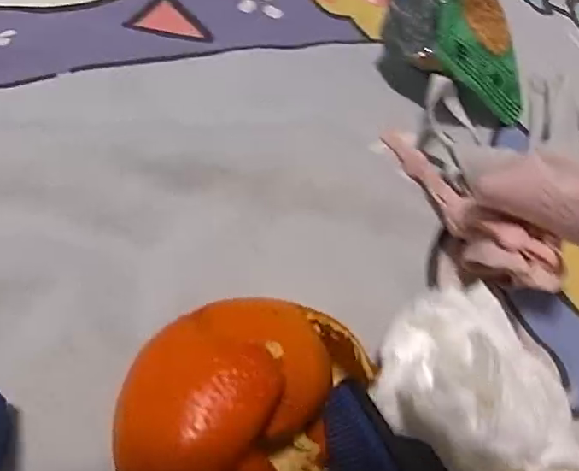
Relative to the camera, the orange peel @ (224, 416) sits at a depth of 0.091 metres.
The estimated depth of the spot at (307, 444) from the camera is 0.107 metres.
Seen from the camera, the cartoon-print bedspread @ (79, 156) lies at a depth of 0.152 metres.
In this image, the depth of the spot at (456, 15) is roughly 0.181 metres.
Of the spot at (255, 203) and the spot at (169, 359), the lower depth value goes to the spot at (169, 359).
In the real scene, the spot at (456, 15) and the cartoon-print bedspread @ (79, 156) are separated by 0.145 metres, point to point.
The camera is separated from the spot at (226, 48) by 0.196 metres.
